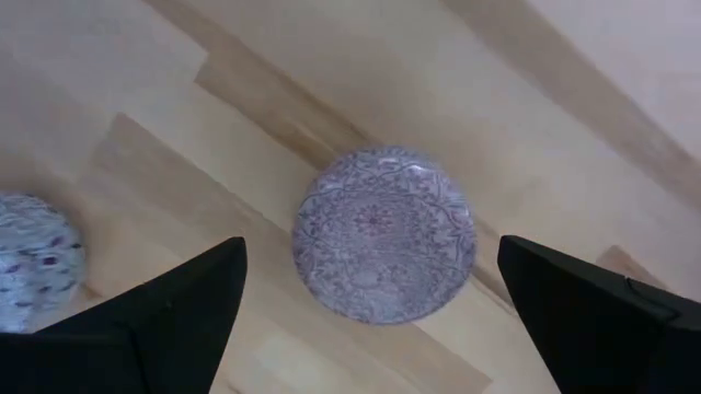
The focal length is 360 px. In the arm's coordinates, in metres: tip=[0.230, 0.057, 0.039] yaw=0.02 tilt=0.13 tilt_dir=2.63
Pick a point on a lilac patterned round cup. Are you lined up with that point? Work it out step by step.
Lilac patterned round cup: pixel (383, 235)
Going straight down, the gripper lands at: (382, 252)
Offset right in the picture ≈ 0.000 m
Offset up in the picture ≈ 0.005 m
Picture right, in the arm's axes = (cos(yaw), sin(yaw)) = (cos(0.02), sin(0.02)) = (1.000, 0.020)
Picture up, in the arm's axes = (-sin(yaw), cos(yaw)) = (-0.020, 1.000)
Move = offset right × picture right + offset up × picture up = 0.000 × (1.000, 0.020) + 0.005 × (-0.020, 1.000) = (0.000, 0.005) m
Goal = tip + move = (0.230, 0.057) + (0.000, 0.005) = (0.230, 0.062) m
Length of the move = √(0.000² + 0.005²) = 0.005 m
Lined up (within 0.02 m)? 0.005 < 0.02, so yes
